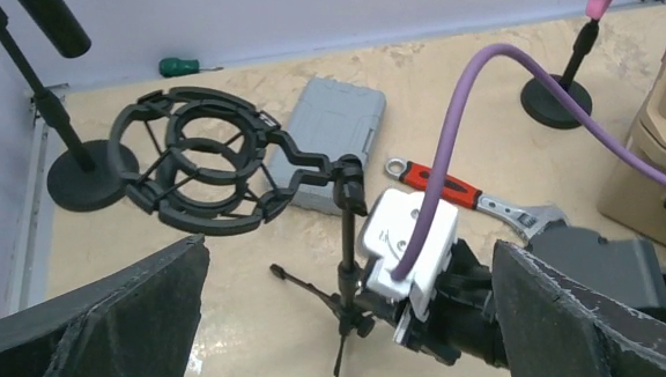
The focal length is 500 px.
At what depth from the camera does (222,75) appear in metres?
0.79

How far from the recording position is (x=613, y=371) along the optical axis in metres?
0.07

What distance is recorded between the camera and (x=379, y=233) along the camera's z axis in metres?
0.27

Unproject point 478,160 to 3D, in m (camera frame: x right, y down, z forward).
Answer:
(0.206, -0.040, 0.687)

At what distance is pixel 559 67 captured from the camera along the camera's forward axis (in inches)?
31.58

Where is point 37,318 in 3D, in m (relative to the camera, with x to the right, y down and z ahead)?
(-0.050, 0.022, 0.089)

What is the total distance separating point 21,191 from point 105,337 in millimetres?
728

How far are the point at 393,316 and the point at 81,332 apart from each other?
23.9 cm

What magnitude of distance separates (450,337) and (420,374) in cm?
24.2

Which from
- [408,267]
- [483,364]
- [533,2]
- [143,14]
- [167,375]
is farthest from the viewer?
[533,2]

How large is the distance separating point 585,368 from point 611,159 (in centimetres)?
69.9

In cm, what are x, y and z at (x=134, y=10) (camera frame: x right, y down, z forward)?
(-28.3, -25.5, 72.7)

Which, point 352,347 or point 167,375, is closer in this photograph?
point 167,375

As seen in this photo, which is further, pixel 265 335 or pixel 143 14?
pixel 143 14

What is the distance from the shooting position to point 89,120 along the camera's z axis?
0.74m

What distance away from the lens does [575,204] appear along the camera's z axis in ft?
2.10

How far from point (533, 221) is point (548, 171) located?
0.10 metres

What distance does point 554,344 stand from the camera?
9.5 centimetres

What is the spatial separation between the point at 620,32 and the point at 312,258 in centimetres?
70.3

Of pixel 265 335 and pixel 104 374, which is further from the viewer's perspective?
pixel 265 335

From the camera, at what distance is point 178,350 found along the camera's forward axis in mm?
129

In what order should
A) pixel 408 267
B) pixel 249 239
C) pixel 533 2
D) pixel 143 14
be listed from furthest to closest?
1. pixel 533 2
2. pixel 143 14
3. pixel 249 239
4. pixel 408 267

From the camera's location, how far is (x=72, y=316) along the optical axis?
0.294 feet
